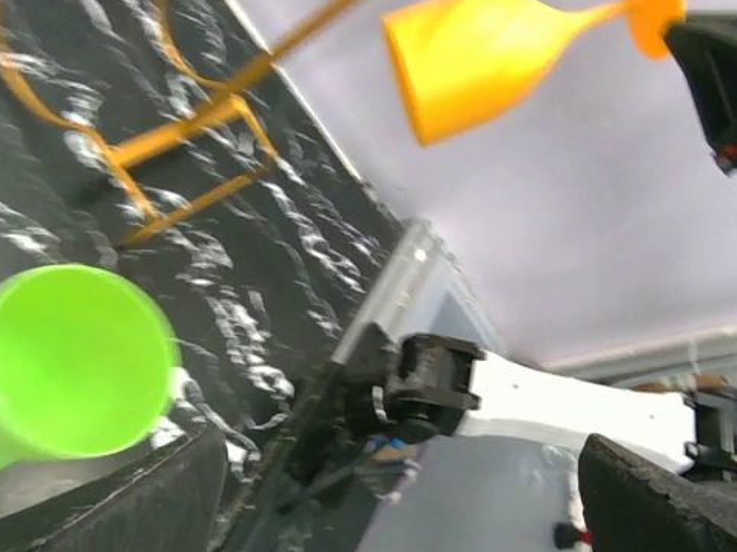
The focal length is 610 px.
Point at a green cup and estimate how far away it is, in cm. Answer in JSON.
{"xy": [57, 372], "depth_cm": 31.1}
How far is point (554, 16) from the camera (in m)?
0.348
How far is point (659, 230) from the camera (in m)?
0.667
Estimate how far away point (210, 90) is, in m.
0.545
